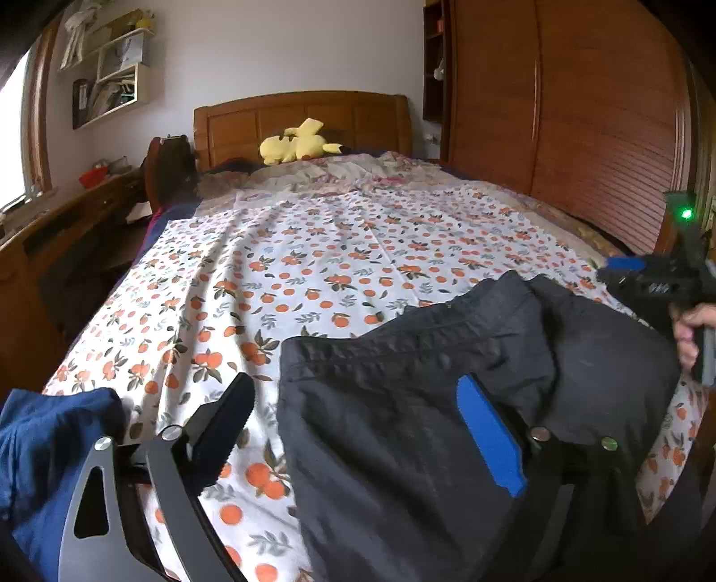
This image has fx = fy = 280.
[INFO] nearer item, point (496,149) vs point (560,273): point (560,273)
[INFO] closer: point (494,519) or point (442,173): point (494,519)
[INFO] camera range to point (452,73): 1.221 metres
[INFO] point (442,173) to point (496,149) dist: 0.344 metres
[INFO] point (202,291) z-depth: 0.444 metres
[INFO] point (480,315) camera distance: 0.346 metres
[INFO] Euclidean distance point (202,291) to point (560,273): 0.766 metres
